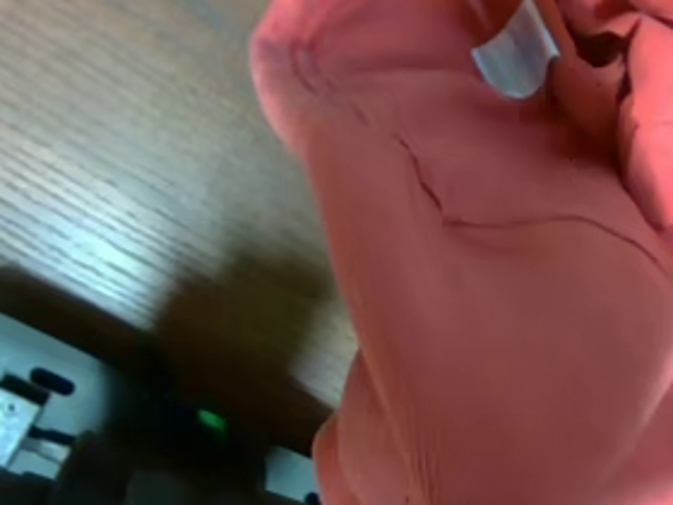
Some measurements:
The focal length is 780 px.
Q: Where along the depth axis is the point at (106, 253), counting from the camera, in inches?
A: 13.0 in
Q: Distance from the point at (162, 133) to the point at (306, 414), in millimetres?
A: 130 mm
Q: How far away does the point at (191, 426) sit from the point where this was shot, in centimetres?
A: 30.9 cm
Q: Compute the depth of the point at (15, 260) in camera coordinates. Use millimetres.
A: 327 mm
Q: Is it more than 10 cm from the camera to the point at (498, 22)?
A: yes
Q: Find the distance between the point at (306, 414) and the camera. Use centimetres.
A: 34.4 cm
